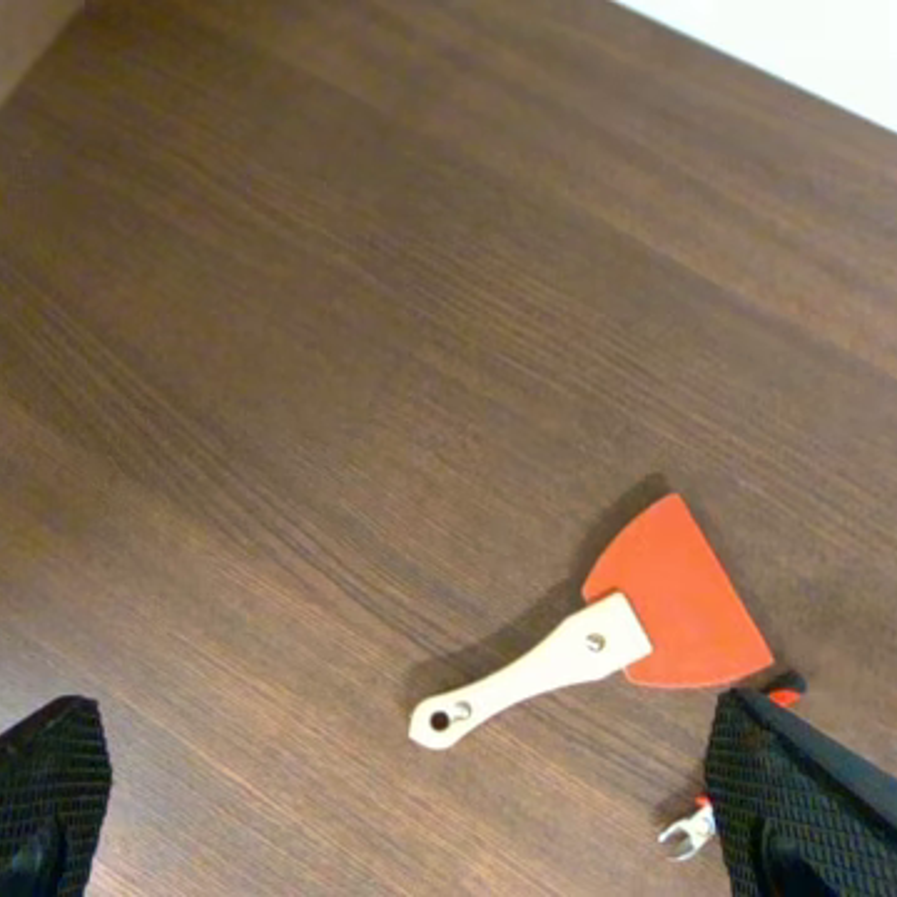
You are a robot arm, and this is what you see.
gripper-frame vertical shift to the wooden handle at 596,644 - Down 20.2 centimeters
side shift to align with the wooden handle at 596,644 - Right 9.4 centimeters
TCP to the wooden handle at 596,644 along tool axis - 26.2 centimeters
